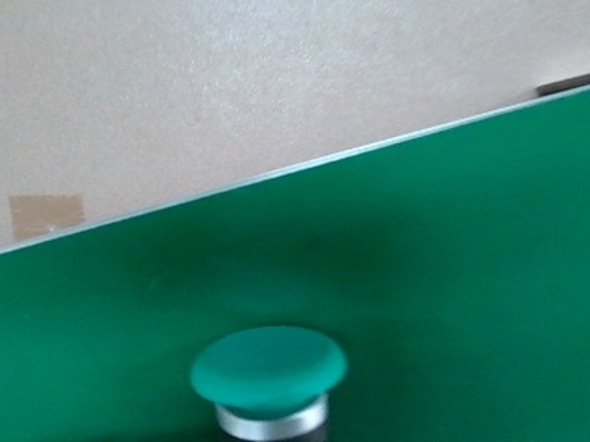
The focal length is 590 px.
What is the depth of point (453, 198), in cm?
15.3
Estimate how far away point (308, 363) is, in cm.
15.7
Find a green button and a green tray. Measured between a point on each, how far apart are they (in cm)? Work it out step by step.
Green button: at (261, 374), depth ≈ 15.5 cm
Green tray: at (535, 279), depth ≈ 15.8 cm
Gap across the image ≈ 7.7 cm
Depth gap = 15.8 - 15.5 = 0.3 cm
Distance = √(gap across the image² + depth gap²) = √(7.7² + 0.3²) = 7.7 cm
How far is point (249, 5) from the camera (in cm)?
20.7
